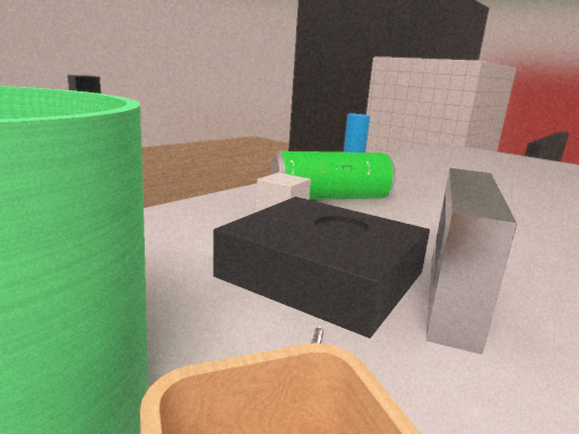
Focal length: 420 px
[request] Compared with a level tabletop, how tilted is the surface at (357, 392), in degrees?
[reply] 90
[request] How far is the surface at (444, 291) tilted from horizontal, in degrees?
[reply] 90
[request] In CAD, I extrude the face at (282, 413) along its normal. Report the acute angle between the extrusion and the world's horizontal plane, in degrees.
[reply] 0
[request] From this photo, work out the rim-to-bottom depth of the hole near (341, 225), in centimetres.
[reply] 0.4
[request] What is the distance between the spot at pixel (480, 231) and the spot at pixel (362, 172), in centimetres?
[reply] 25.7
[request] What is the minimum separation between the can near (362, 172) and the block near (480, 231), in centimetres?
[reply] 14.1
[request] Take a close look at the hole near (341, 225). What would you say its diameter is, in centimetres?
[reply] 3.9
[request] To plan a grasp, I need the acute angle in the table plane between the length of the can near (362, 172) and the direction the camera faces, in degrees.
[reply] 74
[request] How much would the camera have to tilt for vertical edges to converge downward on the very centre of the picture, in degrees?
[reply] 71
